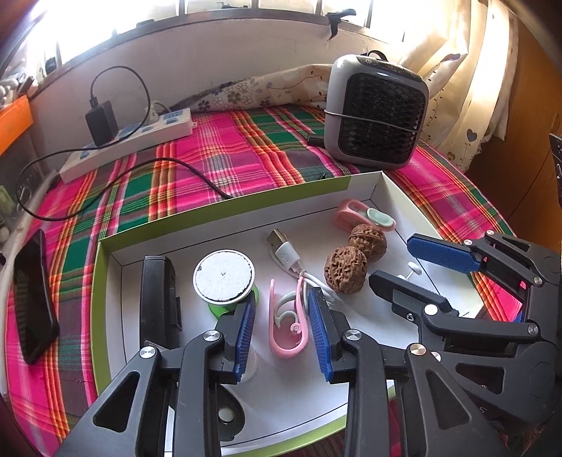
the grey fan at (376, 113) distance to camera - 7.3 inches.
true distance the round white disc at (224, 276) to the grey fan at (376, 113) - 8.5 inches.
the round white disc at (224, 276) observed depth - 4.4 inches.
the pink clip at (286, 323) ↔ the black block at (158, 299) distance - 3.0 inches.
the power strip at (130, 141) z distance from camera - 9.5 inches.
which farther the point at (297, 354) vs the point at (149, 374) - The point at (297, 354).
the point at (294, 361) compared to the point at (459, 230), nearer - The point at (294, 361).
